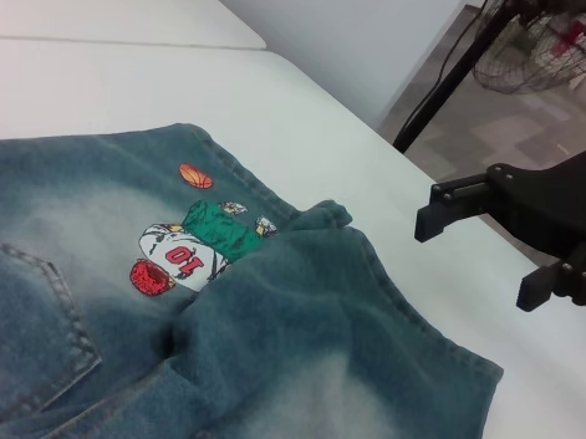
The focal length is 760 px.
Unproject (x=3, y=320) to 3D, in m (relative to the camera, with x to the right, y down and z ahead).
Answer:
(-0.129, 0.045, 0.341)

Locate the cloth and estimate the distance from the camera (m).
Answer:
(100, 333), 0.367 m

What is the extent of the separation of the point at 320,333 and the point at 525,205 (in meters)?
0.141

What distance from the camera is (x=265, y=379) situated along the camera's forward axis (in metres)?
0.391

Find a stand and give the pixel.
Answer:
(464, 69)

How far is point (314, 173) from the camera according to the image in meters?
0.686

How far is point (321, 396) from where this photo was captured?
415 millimetres

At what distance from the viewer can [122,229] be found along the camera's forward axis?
448 millimetres

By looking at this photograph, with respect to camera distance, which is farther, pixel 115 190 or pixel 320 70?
pixel 320 70

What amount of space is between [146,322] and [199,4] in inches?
23.42

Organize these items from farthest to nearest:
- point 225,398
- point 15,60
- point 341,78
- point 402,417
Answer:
1. point 341,78
2. point 15,60
3. point 402,417
4. point 225,398

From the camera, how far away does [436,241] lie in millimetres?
718

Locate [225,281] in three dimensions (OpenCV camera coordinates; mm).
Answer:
(-37, 34, 413)

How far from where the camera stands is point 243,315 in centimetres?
40.3

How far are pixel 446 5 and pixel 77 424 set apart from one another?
0.731 metres

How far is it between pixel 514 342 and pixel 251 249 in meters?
0.259

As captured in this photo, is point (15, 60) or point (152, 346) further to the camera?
point (15, 60)

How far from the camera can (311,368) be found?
424 mm

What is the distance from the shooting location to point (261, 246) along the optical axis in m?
0.474
